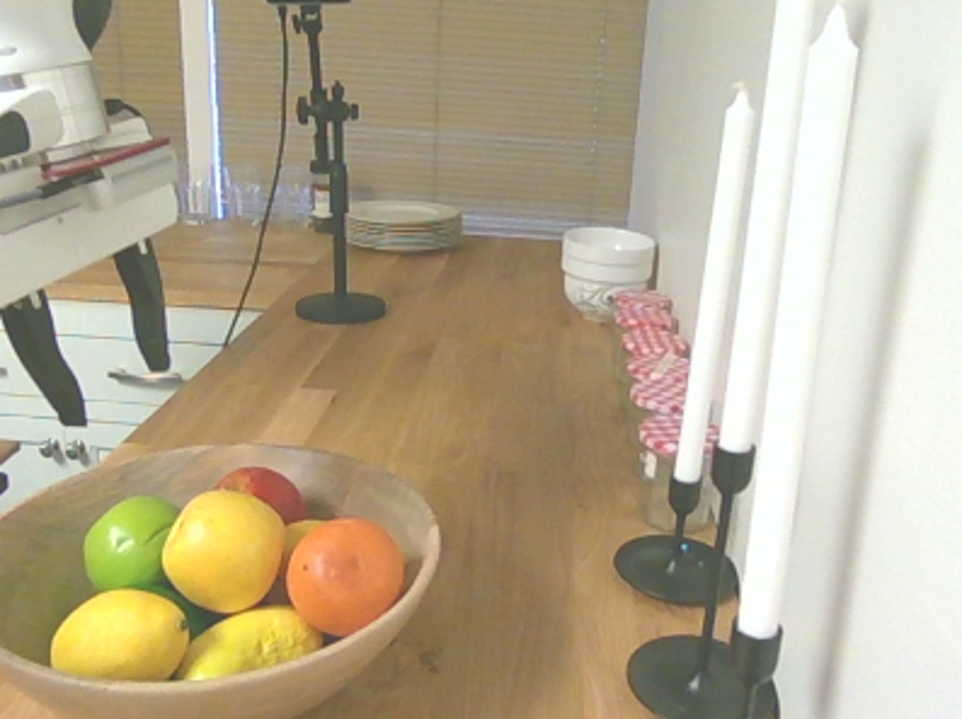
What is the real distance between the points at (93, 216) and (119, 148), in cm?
5.4
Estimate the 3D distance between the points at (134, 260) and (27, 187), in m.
0.109
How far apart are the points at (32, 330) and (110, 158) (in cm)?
12.8
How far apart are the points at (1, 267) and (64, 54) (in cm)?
13.0
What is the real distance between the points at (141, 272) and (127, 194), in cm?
5.6
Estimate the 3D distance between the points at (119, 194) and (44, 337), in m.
0.113
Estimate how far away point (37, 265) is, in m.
0.569
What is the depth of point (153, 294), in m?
0.678
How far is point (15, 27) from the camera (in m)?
0.537
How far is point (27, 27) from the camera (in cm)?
54.1
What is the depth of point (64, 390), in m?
0.601
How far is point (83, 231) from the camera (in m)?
0.604
